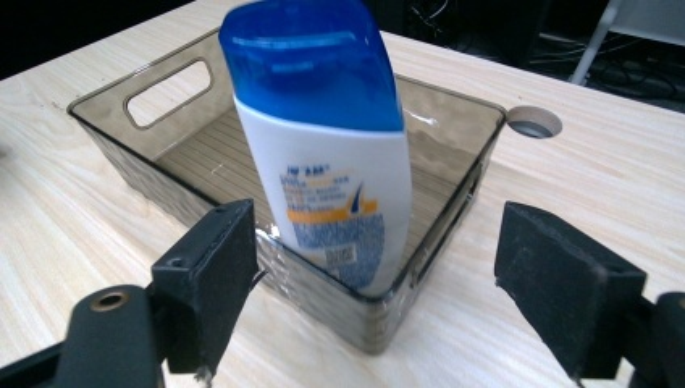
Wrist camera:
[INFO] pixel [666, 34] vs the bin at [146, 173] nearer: The bin at [146, 173]
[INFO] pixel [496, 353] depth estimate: 19.6 centimeters
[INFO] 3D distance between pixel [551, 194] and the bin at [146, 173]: 28.8 centimeters
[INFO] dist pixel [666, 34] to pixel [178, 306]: 160.6 centimeters
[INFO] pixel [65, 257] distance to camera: 25.5 centimeters
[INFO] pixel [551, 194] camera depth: 26.7 centimeters
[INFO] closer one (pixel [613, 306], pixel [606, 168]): Pixel [613, 306]
